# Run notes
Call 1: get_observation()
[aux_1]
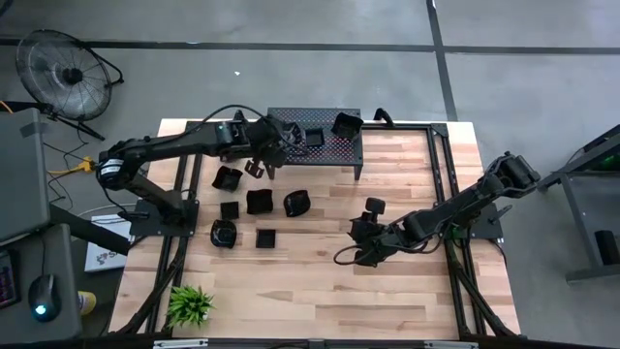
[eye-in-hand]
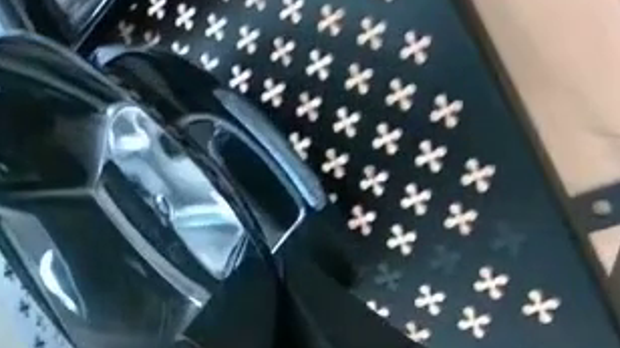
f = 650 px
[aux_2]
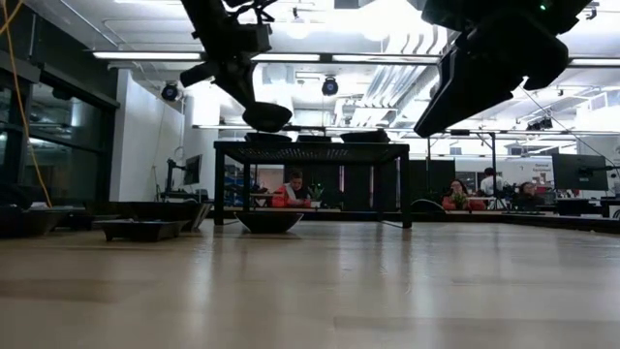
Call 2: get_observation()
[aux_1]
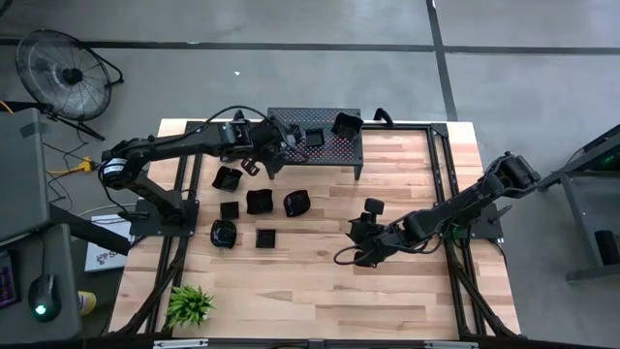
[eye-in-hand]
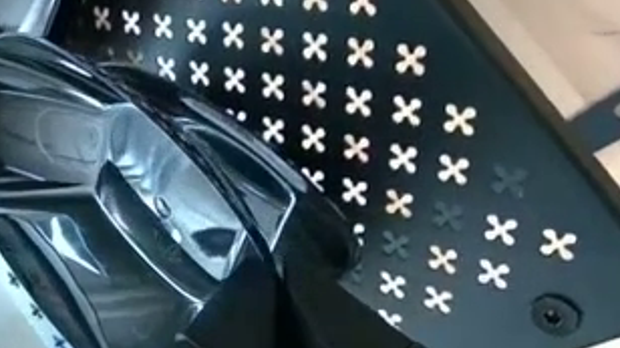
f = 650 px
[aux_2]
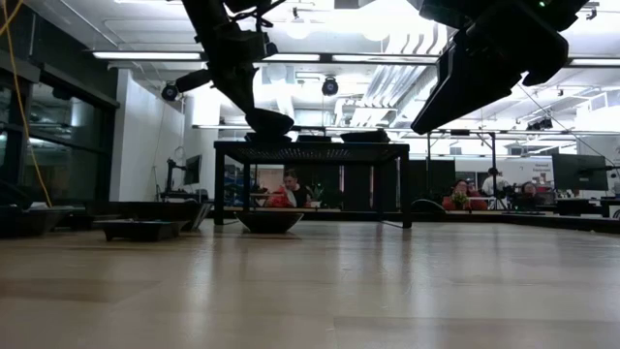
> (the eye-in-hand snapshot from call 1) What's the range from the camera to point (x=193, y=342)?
2.8 in
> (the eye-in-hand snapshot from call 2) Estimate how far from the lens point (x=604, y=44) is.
9.7 in
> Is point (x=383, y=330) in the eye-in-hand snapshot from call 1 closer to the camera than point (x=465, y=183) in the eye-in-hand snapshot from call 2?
Yes
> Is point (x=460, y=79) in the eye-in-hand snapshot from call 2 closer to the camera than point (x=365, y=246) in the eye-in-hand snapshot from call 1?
Yes
